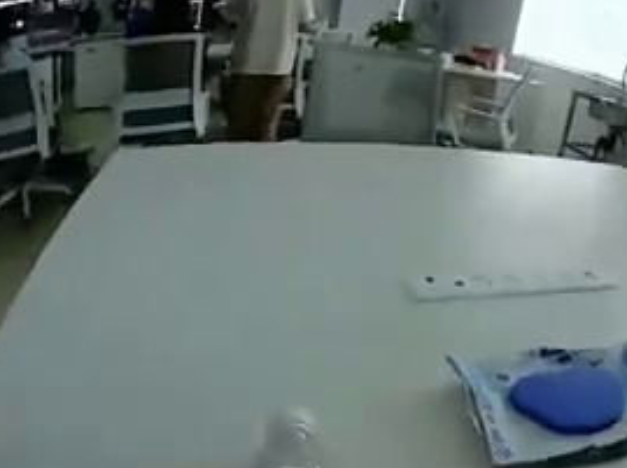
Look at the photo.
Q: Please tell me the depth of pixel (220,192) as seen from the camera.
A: Approximately 768 millimeters
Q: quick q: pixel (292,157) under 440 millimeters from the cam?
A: Nope
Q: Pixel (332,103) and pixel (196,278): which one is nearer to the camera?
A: Pixel (196,278)
